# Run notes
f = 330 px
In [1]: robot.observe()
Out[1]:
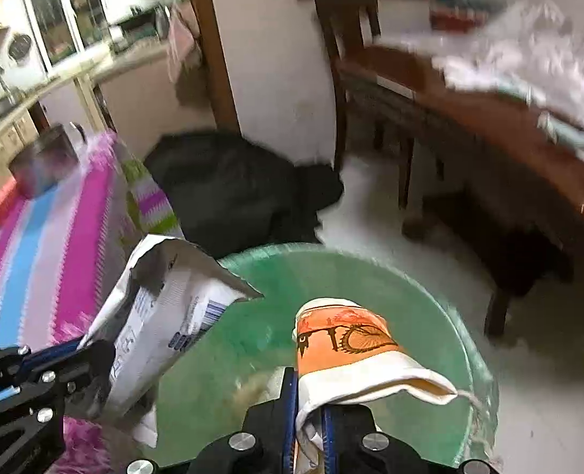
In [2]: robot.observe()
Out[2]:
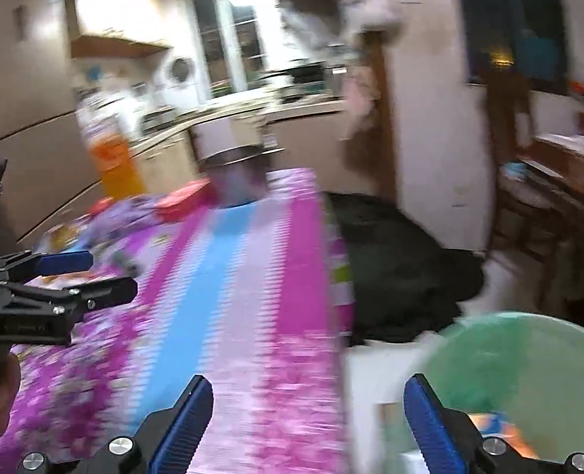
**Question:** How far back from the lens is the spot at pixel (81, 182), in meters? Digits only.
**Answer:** 1.17

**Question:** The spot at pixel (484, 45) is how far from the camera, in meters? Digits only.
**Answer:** 1.18

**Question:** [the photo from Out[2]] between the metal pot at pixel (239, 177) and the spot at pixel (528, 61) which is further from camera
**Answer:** spot at pixel (528, 61)

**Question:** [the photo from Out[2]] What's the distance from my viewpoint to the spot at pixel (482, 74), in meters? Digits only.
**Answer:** 1.23

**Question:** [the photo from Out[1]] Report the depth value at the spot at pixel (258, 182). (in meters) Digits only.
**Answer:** 1.36

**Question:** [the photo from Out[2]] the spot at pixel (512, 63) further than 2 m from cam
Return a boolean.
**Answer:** false

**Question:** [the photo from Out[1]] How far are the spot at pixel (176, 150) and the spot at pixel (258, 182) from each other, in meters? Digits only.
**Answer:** 0.44

